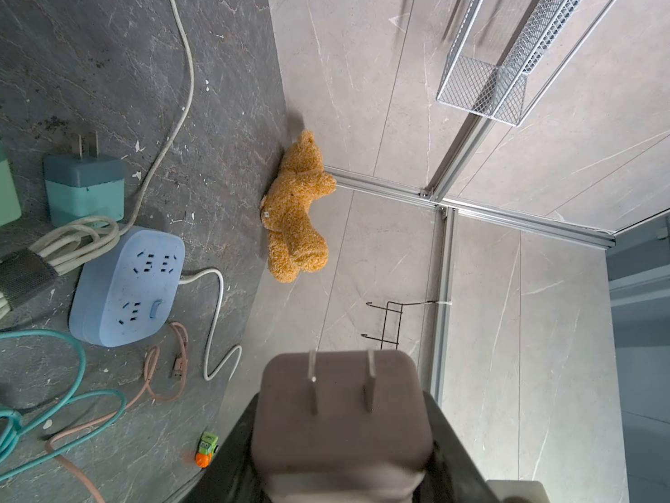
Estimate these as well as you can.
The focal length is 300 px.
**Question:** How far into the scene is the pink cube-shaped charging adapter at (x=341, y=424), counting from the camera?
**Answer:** About 7.5 cm.

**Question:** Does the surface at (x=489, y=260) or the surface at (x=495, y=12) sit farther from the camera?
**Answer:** The surface at (x=489, y=260).

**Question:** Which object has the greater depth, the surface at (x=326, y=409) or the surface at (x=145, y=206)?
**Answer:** The surface at (x=145, y=206).

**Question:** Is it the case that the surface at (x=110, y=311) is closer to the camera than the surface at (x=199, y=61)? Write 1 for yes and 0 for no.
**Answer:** 1

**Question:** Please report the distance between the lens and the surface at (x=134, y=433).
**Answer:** About 37.4 cm.

